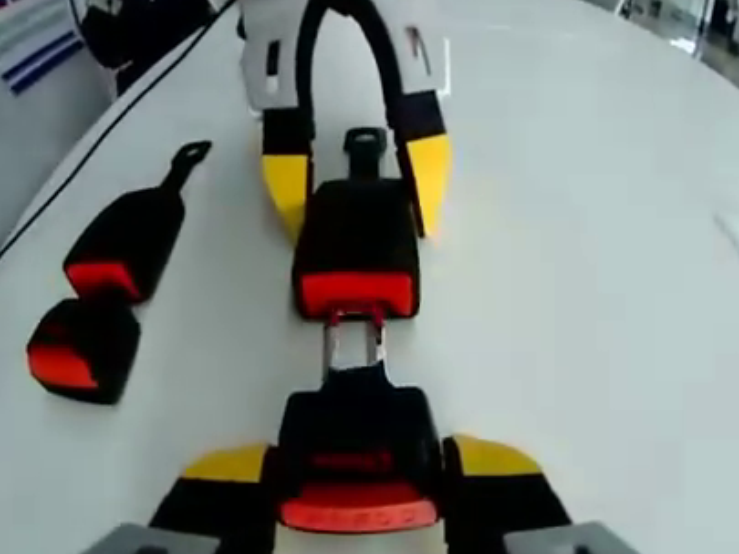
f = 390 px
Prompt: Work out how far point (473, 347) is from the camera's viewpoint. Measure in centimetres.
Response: 15.1 centimetres

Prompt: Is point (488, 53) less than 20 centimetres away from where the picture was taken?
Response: No

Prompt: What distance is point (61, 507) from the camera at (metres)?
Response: 0.100 metres

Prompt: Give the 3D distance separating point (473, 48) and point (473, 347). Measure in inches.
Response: 16.3 inches

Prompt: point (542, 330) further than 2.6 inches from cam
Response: Yes

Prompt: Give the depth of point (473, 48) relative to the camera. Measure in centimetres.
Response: 40.7 centimetres

